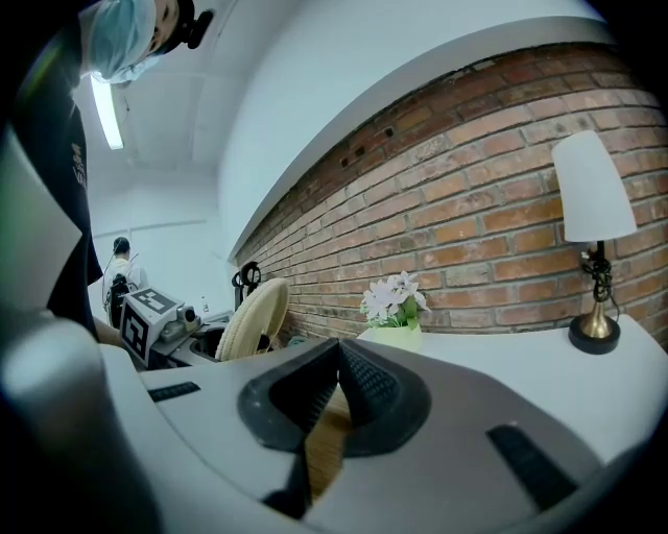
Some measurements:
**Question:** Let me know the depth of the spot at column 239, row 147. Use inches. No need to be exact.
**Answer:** Its depth is about 41 in.

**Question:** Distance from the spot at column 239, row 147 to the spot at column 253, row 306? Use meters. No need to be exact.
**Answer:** Looks like 1.58 m.

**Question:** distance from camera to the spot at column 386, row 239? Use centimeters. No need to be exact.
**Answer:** About 49 cm from the camera.

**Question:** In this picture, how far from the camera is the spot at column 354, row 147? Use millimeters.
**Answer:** The camera is 496 mm from the spot at column 354, row 147.

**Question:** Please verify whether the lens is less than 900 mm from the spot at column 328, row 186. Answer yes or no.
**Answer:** yes

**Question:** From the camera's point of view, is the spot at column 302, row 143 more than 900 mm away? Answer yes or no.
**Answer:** no

